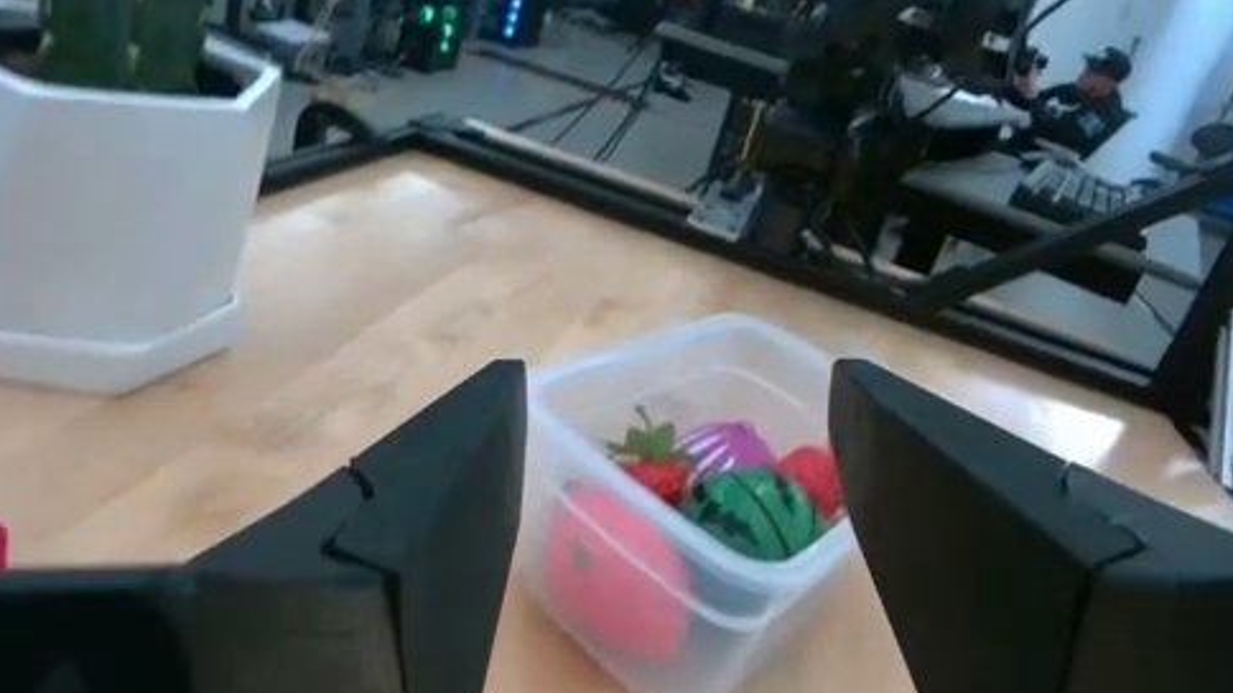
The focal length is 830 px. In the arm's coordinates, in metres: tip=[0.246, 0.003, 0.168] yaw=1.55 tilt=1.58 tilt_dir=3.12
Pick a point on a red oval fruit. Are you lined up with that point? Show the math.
Red oval fruit: at (617, 605)
Where the gripper would land if lowered straight down: below the image
Gap right in the image ≈ 0.034 m
Gap up in the image ≈ 0.131 m
Image right, in the arm's axes = (cos(yaw), sin(yaw)) = (cos(1.55), sin(1.55)) = (0.021, 1.000)
Image up, in the arm's axes = (-sin(yaw), cos(yaw)) = (-1.000, 0.021)
Move = gap right * image right + gap up * image up = 0.034 * (0.021, 1.000) + 0.131 * (-1.000, 0.021) = (-0.130, 0.037) m
Target = tip + move = (0.246, 0.003) + (-0.130, 0.037) = (0.116, 0.040) m
Length of the move = sqrt((-0.130)^2 + 0.037^2) = 0.135 m
Lined up (within 0.02 m)? 0.135 >= 0.02, so no
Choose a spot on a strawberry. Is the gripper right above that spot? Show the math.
Strawberry: at (668, 464)
Where the gripper would land if lowered straight down: below the image
Gap right in the image ≈ 0.052 m
Gap up in the image ≈ 0.197 m
Image right, in the arm's axes = (cos(yaw), sin(yaw)) = (cos(1.55), sin(1.55)) = (0.021, 1.000)
Image up, in the arm's axes = (-sin(yaw), cos(yaw)) = (-1.000, 0.021)
Move = gap right * image right + gap up * image up = 0.052 * (0.021, 1.000) + 0.197 * (-1.000, 0.021) = (-0.196, 0.056) m
Target = tip + move = (0.246, 0.003) + (-0.196, 0.056) = (0.050, 0.059) m
Length of the move = sqrt((-0.196)^2 + 0.056^2) = 0.204 m
Lined up (within 0.02 m)? 0.204 >= 0.02, so no
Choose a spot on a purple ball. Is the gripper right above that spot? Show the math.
Purple ball: at (724, 444)
Where the gripper would land if lowered straight down: below the image
Gap right in the image ≈ 0.082 m
Gap up in the image ≈ 0.234 m
Image right, in the arm's axes = (cos(yaw), sin(yaw)) = (cos(1.55), sin(1.55)) = (0.021, 1.000)
Image up, in the arm's axes = (-sin(yaw), cos(yaw)) = (-1.000, 0.021)
Move = gap right * image right + gap up * image up = 0.082 * (0.021, 1.000) + 0.234 * (-1.000, 0.021) = (-0.232, 0.087) m
Target = tip + move = (0.246, 0.003) + (-0.232, 0.087) = (0.014, 0.090) m
Length of the move = sqrt((-0.232)^2 + 0.087^2) = 0.248 m
Lined up (within 0.02 m)? 0.248 >= 0.02, so no
